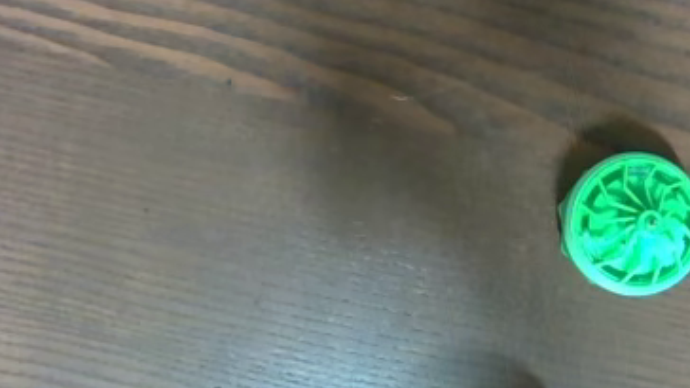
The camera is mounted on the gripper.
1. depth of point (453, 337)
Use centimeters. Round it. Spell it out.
twenty-four centimetres
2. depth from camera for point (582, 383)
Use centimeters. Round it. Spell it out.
twenty-three centimetres
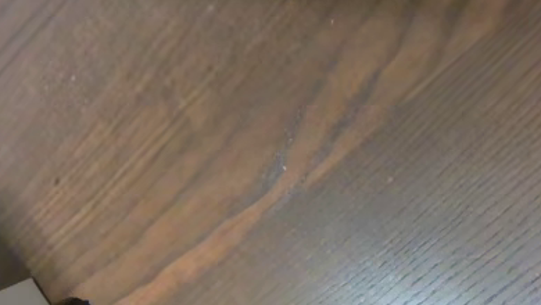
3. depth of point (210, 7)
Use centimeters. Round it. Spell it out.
twenty-seven centimetres
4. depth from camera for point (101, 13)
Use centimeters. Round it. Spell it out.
twenty-nine centimetres
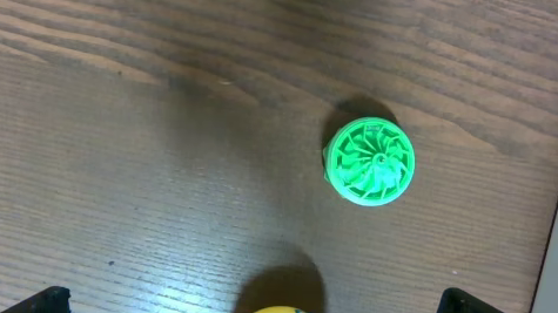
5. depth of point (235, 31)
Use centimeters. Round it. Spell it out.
twenty-five centimetres
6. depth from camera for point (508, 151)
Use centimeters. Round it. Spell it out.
twenty-seven centimetres
